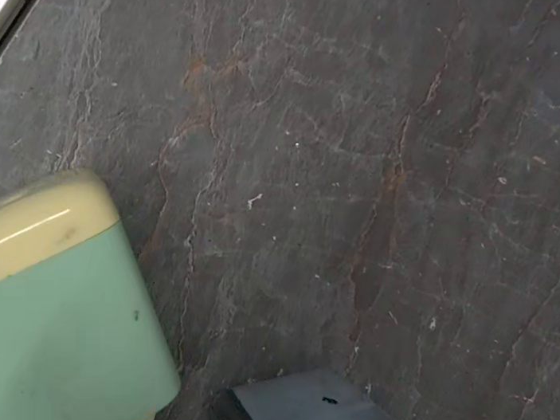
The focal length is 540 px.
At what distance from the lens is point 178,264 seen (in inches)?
8.81

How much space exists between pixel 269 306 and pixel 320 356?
0.034m

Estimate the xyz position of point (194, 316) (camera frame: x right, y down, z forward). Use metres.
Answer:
(-0.038, 0.042, 0.229)

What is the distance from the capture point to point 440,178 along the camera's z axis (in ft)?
0.876

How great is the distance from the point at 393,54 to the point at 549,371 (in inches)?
6.58

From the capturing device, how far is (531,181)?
28.6 centimetres

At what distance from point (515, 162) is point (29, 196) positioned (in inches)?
9.07

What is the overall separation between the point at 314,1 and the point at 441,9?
2.44 inches

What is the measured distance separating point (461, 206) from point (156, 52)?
15.7cm

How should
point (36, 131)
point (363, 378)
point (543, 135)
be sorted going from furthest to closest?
point (543, 135)
point (363, 378)
point (36, 131)

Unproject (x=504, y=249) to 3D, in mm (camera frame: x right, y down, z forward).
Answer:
(103, 16, 284)

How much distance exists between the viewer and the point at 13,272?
125 millimetres

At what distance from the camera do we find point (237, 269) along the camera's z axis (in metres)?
0.234

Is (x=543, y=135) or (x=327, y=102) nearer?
(x=327, y=102)

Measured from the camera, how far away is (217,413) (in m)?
0.223

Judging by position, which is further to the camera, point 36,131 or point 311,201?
point 311,201

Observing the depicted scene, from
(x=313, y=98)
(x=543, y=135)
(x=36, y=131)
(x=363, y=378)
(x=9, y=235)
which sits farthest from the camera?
(x=543, y=135)

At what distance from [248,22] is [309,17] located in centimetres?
2.8

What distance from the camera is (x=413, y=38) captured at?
0.255 m

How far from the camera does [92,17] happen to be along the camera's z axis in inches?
7.85

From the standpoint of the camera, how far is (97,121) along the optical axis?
0.205 m

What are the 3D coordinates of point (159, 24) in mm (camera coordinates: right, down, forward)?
(-50, -71, 210)
